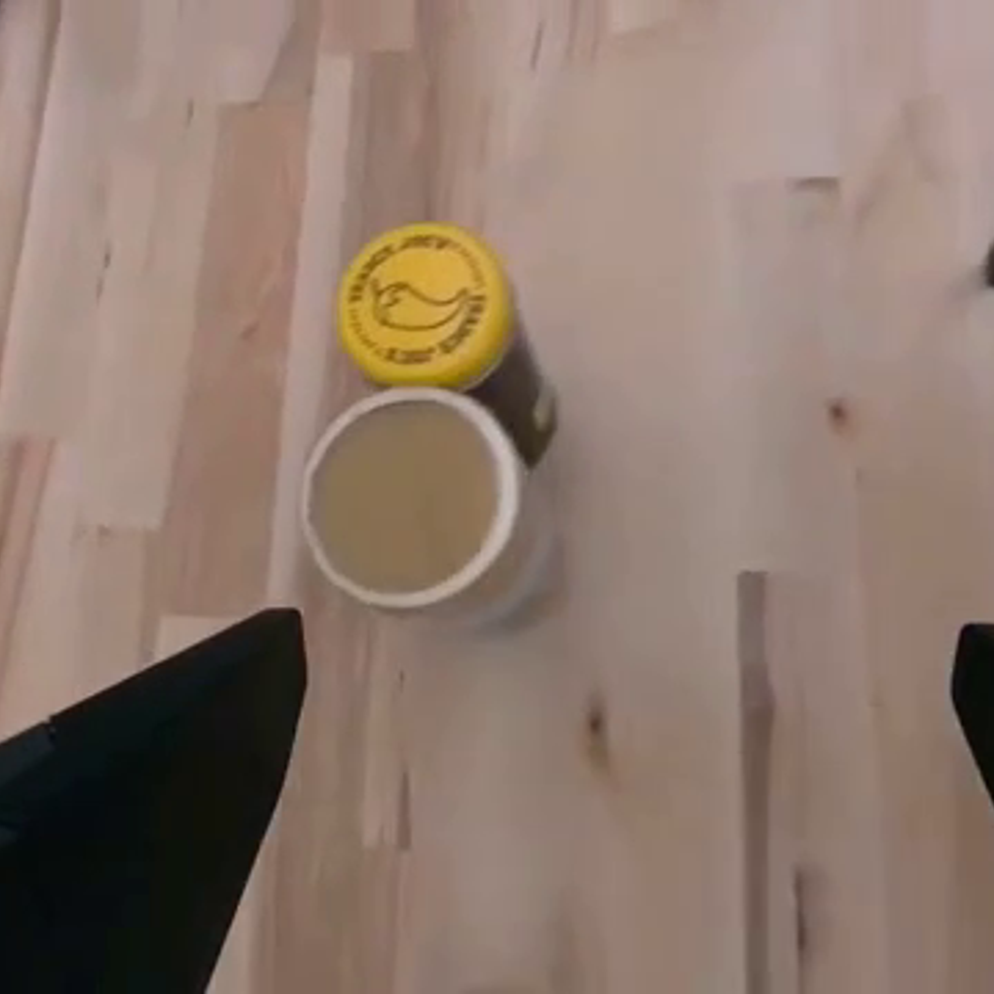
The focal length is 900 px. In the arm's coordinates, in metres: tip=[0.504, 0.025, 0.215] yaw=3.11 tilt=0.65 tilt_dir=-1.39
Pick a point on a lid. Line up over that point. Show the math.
Lid: at (426, 321)
Where the gripper would land: (678, 724)
Offset right in the image: about -0.060 m
Offset up in the image: about 0.100 m
Image right, in the arm's axes = (cos(yaw), sin(yaw)) = (cos(3.11), sin(3.11)) = (-1.000, 0.032)
Image up, in the arm's axes = (-sin(yaw), cos(yaw)) = (-0.032, -1.000)
Move = offset right * image right + offset up * image up = -0.060 * (-1.000, 0.032) + 0.100 * (-0.032, -1.000) = (0.057, -0.102) m
Goal = tip + move = (0.504, 0.025) + (0.057, -0.102) = (0.561, -0.077) m
Length of the move = sqrt(0.057^2 + (-0.102)^2) = 0.117 m
Lined up before moving (within 0.02 m)? 0.117 >= 0.02, so no
